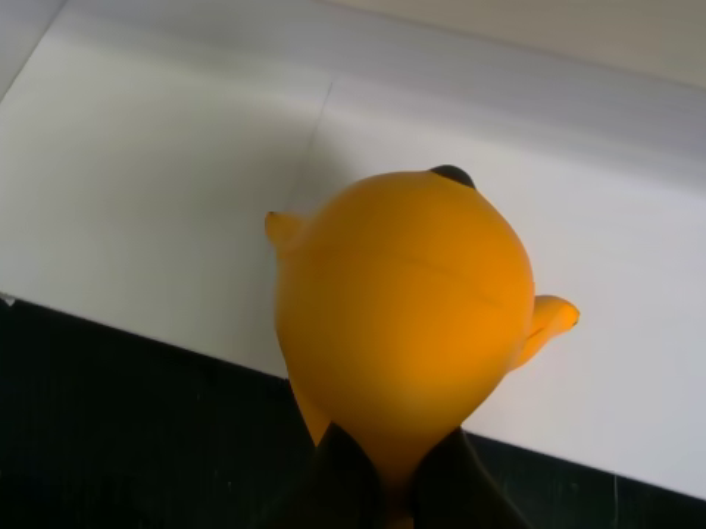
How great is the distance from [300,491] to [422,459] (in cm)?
2.2

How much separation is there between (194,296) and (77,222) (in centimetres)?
6.8

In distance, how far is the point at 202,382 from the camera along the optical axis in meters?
0.287

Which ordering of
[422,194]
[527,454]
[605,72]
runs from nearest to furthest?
1. [422,194]
2. [527,454]
3. [605,72]

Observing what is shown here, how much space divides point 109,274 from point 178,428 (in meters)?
0.113

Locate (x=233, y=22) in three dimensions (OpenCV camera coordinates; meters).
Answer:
(-0.064, -0.130, 0.257)

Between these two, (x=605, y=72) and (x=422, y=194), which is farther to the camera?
(x=605, y=72)

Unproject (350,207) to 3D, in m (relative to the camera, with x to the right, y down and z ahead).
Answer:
(0.000, -0.011, 0.092)

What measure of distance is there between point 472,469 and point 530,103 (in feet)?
0.696

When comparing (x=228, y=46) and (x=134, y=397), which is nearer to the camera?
(x=228, y=46)

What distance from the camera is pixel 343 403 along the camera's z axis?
8.1 centimetres

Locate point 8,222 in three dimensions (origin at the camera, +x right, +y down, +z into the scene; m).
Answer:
(-0.158, -0.019, 0.222)

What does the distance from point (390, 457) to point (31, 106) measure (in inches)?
10.26

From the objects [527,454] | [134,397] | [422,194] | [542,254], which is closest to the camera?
[422,194]

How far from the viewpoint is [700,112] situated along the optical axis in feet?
0.759

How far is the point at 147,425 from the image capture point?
11.04 inches

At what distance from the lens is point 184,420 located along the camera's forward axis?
0.280 meters

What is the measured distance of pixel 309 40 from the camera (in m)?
0.252

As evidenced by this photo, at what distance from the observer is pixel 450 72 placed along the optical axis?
24.3 centimetres

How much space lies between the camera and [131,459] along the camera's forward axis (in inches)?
10.79

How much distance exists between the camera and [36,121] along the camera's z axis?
24.0cm

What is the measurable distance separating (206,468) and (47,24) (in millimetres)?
258

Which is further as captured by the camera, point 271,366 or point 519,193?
point 519,193
